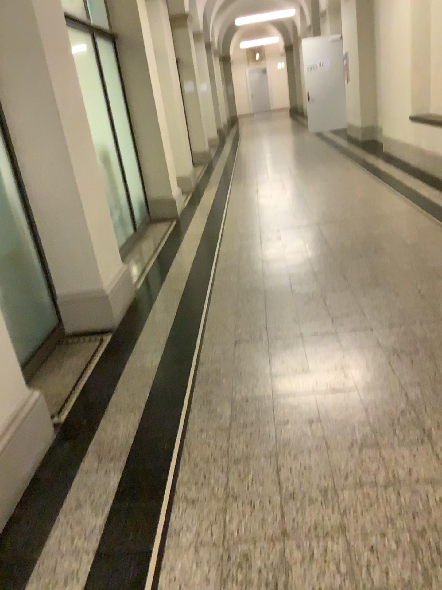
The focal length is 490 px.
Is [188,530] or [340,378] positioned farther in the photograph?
[340,378]

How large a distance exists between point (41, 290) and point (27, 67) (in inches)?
53.2

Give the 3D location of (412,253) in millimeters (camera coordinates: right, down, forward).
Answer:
(1613, -294, 4098)

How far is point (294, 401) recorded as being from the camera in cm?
238

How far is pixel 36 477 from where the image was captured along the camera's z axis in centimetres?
212

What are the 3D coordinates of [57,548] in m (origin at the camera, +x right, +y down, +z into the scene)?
(-0.58, 0.92, 1.73)

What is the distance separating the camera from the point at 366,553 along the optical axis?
154 cm

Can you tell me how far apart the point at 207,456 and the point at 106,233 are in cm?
199

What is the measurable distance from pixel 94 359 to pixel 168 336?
19.5 inches

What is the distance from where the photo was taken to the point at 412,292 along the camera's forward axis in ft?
11.0

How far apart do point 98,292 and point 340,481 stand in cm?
208

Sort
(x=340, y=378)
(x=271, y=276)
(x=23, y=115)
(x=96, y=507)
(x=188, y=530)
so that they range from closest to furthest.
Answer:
(x=188, y=530), (x=96, y=507), (x=340, y=378), (x=23, y=115), (x=271, y=276)

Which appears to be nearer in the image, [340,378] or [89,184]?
[340,378]

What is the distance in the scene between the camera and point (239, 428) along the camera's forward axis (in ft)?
7.35

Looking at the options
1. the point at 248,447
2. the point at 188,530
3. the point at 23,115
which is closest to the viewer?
the point at 188,530

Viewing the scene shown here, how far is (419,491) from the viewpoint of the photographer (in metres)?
1.75

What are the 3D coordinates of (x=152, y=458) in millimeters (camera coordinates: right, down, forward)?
(-296, 739, 2123)

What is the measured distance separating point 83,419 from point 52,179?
59.4 inches

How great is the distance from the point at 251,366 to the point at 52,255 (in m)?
1.53

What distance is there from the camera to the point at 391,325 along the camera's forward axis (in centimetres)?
296

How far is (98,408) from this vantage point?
2572 mm

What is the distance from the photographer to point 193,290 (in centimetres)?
402

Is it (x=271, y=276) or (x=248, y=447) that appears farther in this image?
(x=271, y=276)
